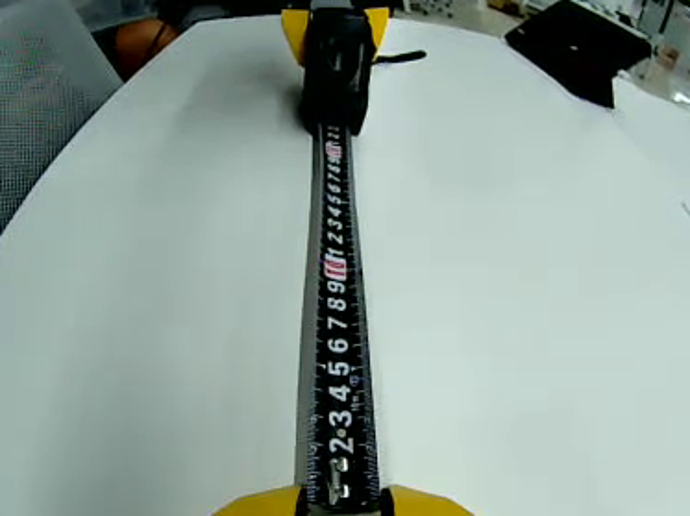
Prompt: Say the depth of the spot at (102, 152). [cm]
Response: 25.5

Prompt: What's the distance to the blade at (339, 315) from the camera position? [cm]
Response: 15.9

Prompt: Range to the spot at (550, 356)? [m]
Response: 0.164

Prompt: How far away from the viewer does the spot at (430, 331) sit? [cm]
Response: 16.9

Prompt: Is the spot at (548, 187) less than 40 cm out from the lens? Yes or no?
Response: Yes

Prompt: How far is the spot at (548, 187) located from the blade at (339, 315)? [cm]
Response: 19.6

